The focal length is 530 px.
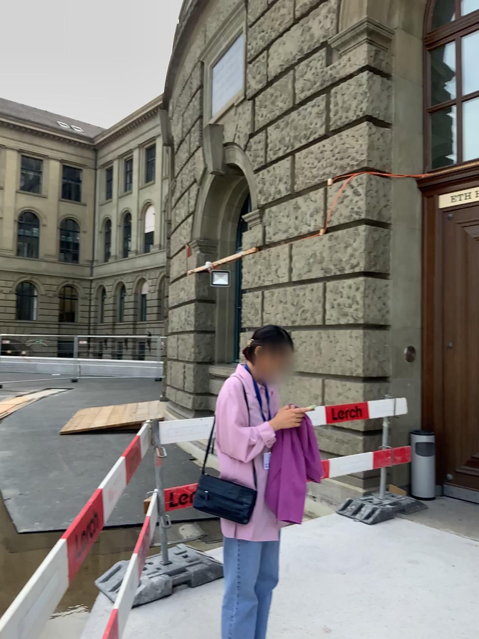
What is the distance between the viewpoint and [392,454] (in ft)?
15.7

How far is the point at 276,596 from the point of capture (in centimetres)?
316

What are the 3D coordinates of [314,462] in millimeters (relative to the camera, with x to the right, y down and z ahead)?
(351, 685, 2533)

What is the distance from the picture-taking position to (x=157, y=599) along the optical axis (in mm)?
3168

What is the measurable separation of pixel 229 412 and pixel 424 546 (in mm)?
2511

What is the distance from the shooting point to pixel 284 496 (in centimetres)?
235

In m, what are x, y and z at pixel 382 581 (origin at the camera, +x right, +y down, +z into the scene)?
(0.90, 1.68, 3.40)

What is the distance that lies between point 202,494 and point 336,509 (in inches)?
110

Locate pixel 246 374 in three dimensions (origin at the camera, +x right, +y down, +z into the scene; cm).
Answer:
(3, 26, 245)

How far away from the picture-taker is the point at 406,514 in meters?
4.64

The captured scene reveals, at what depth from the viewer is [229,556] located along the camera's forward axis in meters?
2.37

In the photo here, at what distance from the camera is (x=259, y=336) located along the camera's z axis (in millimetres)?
2408

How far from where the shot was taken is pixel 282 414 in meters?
2.39

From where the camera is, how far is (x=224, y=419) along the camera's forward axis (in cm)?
234
